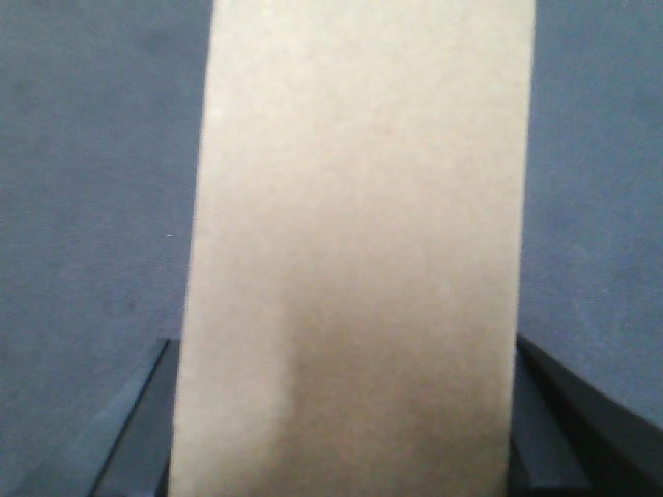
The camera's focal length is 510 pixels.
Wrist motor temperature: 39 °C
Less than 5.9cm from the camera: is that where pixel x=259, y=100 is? no
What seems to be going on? Possibly gripping or picking something up
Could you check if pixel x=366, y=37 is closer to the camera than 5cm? no
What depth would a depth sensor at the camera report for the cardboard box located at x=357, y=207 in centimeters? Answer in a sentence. It's about 8cm away.
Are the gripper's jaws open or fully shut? The jaws are apart, not fully shut.
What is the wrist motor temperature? 39 °C
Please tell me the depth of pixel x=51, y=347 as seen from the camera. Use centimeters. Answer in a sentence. Pixel x=51, y=347 sits about 35cm away.
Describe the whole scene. A plain, light tan object with straight sides fills the middle of the view and runs off the top and bottom. Behind it is a dark blue-grey surface with a few pale specks. Dark parts, probably the gripper's jaws, show at the lower left and lower right.
